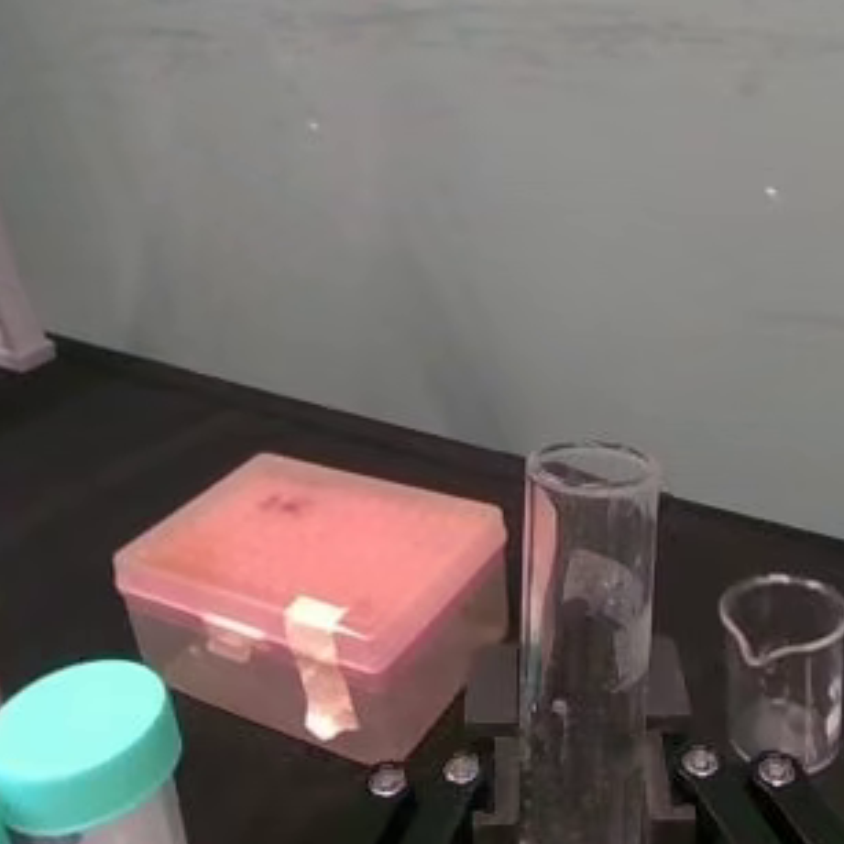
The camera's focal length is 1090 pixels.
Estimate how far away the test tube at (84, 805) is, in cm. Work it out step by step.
Actual size: about 3.1 cm
Endpoints: (3, 816), (174, 794)
Apparent size = sqrt((174 - 3)^2 + (816 - 794)^2) = 172 px
Depth = focal length * actual size / apparent size = 1090 * 3.1 / 172 = 19.6 cm
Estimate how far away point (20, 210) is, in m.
1.230
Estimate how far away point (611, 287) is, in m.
0.818
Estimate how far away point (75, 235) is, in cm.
118.9
